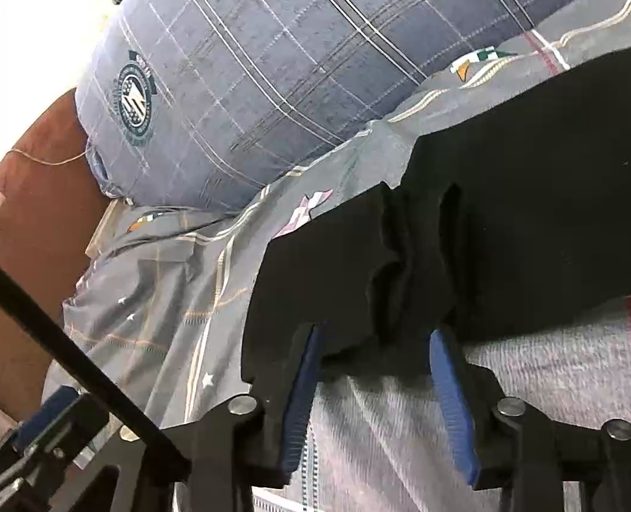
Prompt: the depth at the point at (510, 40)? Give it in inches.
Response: That's 12.3 inches.

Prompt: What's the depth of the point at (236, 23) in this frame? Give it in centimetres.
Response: Somewhere near 43.3 centimetres.

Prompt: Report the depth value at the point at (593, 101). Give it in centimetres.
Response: Its depth is about 14.9 centimetres.

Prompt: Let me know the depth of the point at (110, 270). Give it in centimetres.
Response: About 60.8 centimetres from the camera.

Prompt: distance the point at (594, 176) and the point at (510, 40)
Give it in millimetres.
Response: Estimated: 276 millimetres.

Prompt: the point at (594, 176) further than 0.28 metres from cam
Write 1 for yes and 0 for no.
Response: 0

